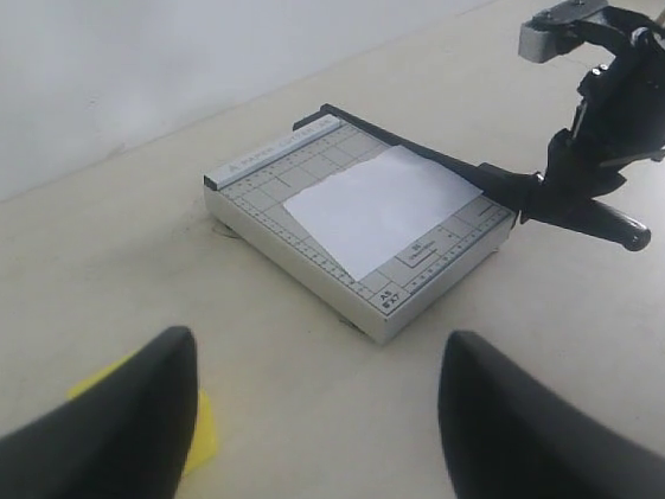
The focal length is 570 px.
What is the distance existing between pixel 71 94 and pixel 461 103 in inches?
17.55

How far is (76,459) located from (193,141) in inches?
24.00

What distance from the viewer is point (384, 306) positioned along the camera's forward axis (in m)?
0.43

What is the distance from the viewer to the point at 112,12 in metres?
0.53

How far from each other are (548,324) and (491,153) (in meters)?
0.24

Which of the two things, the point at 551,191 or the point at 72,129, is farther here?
the point at 72,129

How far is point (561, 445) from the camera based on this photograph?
0.08 metres

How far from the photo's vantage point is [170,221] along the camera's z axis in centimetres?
54.7

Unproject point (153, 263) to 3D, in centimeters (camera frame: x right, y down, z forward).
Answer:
(-15.9, 1.3, 50.6)

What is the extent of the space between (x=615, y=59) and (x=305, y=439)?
326mm

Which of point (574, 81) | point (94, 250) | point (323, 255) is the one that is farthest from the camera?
point (574, 81)

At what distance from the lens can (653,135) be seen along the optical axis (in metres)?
0.39

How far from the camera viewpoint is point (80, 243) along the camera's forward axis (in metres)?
0.52

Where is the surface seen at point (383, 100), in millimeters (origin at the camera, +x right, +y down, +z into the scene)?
(64, -188, 716)

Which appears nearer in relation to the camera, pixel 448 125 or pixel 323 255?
pixel 323 255

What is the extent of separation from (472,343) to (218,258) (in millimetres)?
417

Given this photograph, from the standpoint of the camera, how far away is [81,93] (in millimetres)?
546

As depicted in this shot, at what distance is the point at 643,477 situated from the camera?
2.50 inches

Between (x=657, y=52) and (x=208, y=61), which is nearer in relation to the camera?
(x=657, y=52)

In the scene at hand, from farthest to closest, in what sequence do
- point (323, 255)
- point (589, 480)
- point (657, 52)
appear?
point (323, 255) → point (657, 52) → point (589, 480)

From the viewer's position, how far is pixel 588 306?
480 millimetres

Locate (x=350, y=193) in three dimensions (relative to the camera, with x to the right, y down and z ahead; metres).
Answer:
(0.016, -0.051, 0.523)

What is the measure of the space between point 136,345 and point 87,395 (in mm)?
378
